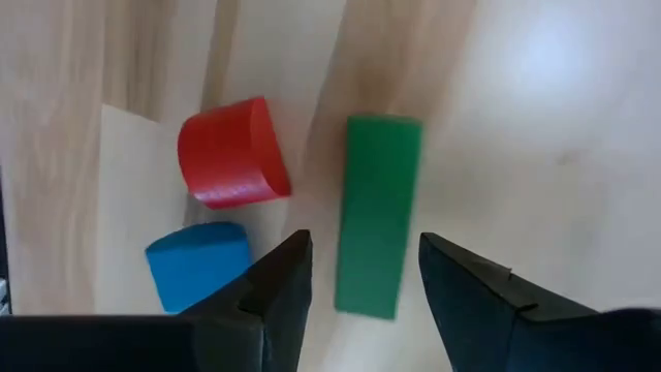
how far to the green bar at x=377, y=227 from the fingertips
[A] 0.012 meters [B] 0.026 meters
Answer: [A] 0.012 meters
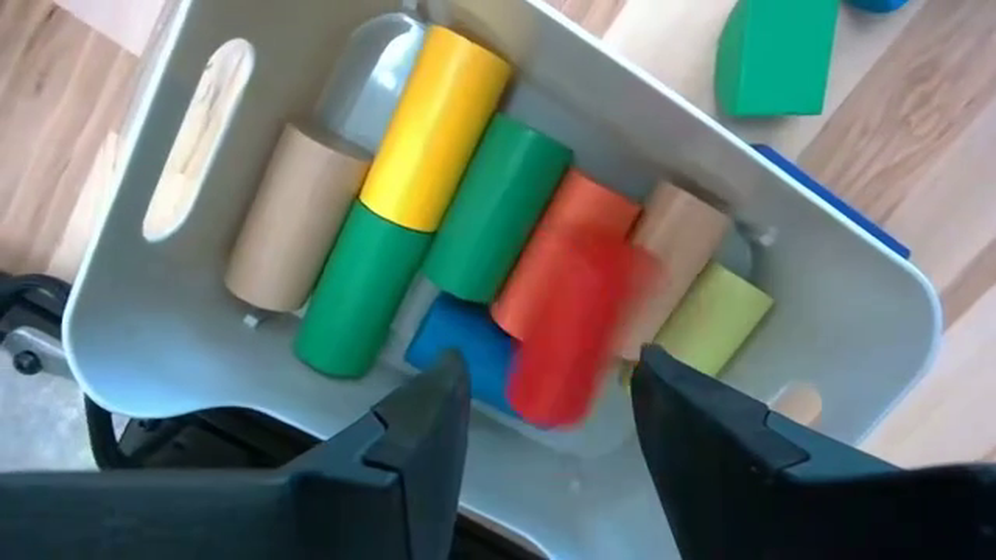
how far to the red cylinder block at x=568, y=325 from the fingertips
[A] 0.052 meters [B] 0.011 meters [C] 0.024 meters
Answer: [A] 0.052 meters
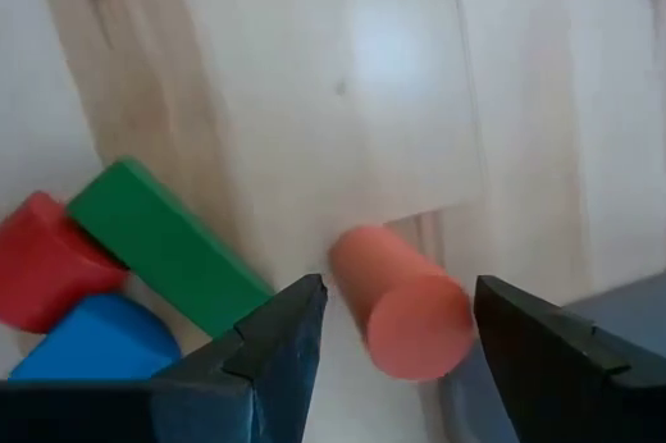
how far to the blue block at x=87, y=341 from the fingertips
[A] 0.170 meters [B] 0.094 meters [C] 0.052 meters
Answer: [B] 0.094 meters
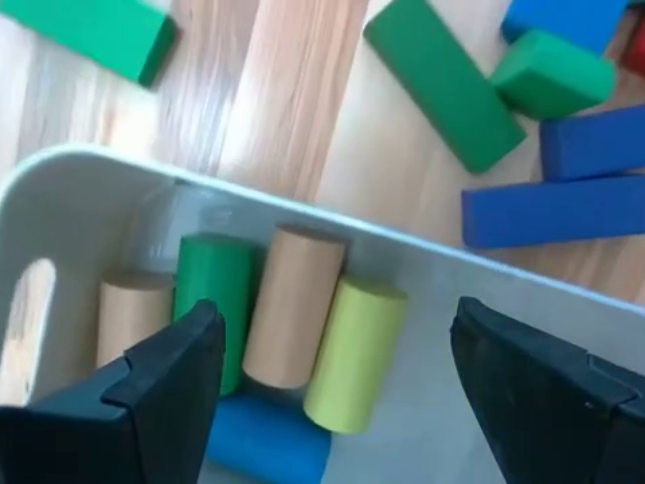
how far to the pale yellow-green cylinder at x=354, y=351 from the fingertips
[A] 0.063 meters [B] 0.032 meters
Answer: [A] 0.063 meters
